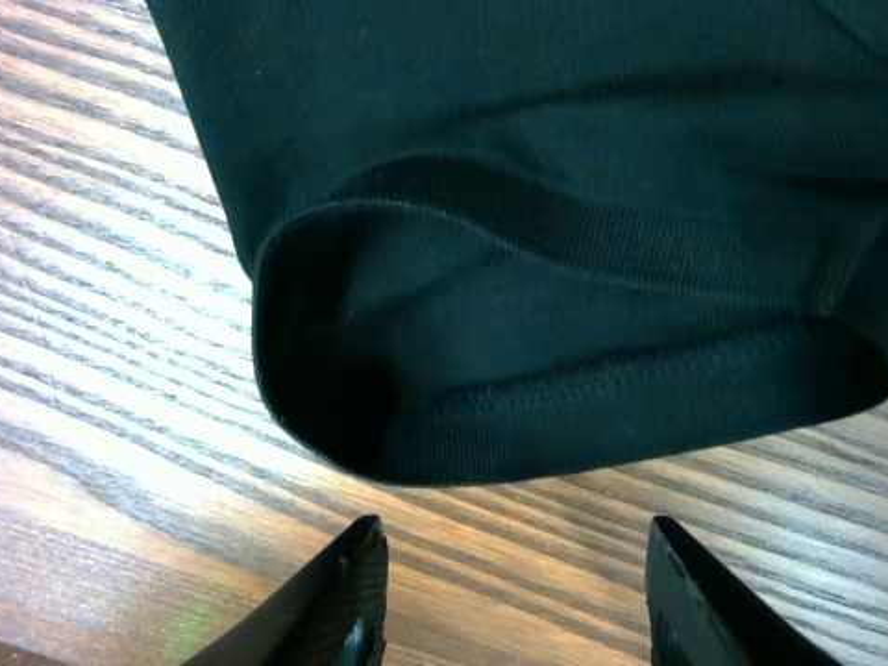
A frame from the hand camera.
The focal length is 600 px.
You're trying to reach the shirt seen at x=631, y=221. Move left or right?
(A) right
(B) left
A
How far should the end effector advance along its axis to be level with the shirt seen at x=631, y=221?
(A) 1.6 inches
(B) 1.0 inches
A
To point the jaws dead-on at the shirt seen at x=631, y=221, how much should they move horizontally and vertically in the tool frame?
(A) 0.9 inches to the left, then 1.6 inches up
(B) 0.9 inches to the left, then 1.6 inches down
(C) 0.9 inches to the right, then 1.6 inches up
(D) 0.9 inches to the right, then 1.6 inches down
C
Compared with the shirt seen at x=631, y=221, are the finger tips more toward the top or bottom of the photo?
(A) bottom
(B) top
A
